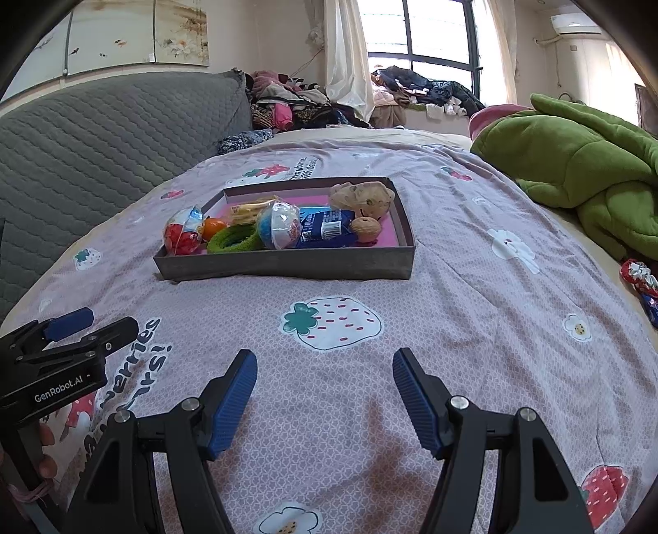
Q1. What distance is the spot at pixel (x=377, y=437) from the camera at? A rough figure will do.
A1. 5 inches

Q2. Straight-line distance, the spot at pixel (x=304, y=263) to the spot at pixel (x=439, y=157)? A rough figure will do.
A2. 23 inches

Q3. The spot at pixel (x=250, y=134) and the spot at pixel (x=325, y=170): distance? A rough figure will do.
A3. 39 inches

